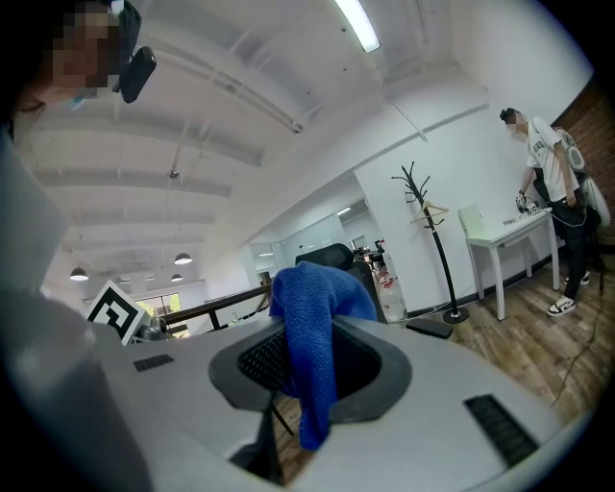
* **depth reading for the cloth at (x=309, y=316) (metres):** 0.08
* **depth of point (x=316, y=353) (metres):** 0.07
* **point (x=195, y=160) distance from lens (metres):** 2.27
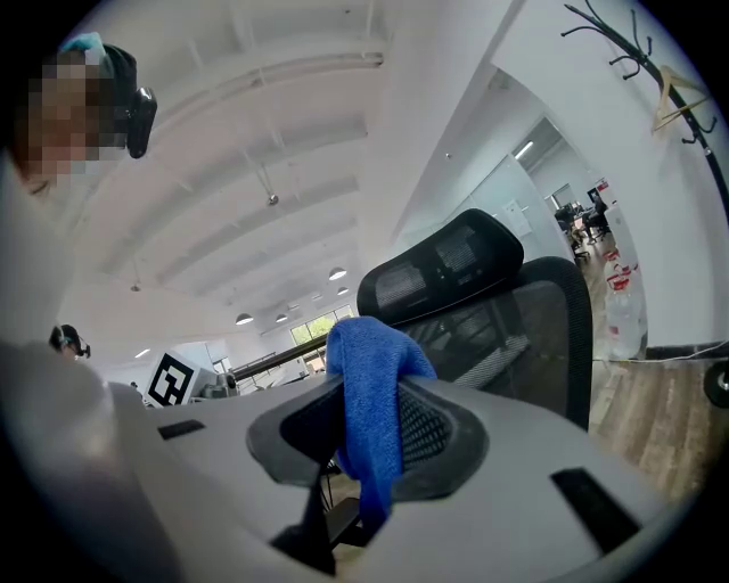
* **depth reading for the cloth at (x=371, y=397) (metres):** 0.08
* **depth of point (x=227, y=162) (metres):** 1.72
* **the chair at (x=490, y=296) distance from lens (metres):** 0.29
